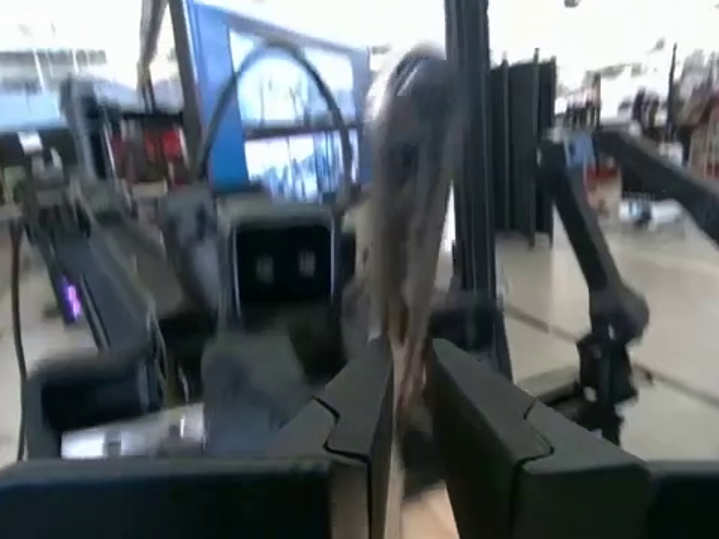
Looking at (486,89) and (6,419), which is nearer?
(486,89)

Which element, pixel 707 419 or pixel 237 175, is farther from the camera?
pixel 707 419

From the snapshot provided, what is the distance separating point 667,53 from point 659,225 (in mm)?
1459

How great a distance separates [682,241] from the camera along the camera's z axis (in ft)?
13.415

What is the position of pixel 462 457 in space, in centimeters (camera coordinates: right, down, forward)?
(1.7, 3.1, 8.0)

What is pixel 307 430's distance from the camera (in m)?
0.065

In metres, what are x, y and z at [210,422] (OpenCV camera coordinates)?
(-0.049, 0.050, 0.159)

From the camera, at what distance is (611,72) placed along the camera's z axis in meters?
4.039

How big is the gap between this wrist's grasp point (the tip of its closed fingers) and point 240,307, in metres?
0.108

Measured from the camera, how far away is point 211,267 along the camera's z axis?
0.245 metres

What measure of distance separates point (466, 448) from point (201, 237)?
20.4 cm

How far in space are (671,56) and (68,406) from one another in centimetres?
478.3

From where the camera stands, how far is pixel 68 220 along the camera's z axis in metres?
0.416

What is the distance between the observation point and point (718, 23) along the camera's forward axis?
11.889ft

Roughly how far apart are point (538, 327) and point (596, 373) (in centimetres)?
241.6

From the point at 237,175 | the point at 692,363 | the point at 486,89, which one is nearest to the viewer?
the point at 486,89

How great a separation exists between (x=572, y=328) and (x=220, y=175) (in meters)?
2.680

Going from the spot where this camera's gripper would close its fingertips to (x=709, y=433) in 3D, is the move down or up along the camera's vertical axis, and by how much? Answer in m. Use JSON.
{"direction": "down", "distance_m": 0.642}

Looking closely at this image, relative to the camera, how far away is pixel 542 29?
4177 millimetres

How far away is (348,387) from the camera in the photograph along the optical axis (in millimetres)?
79

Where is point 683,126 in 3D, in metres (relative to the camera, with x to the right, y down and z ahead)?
(2.615, -1.154, 3.856)

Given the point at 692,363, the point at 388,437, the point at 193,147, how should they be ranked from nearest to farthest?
the point at 388,437 < the point at 193,147 < the point at 692,363

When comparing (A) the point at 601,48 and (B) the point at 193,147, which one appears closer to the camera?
(B) the point at 193,147

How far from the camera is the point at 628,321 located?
66.2cm

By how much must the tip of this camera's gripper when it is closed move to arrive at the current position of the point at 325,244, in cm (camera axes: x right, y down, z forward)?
(-2.6, -3.1, 9.9)

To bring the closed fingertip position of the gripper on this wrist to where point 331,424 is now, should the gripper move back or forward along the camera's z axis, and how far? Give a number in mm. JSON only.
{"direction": "back", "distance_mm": 43}

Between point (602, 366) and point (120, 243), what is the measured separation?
647mm
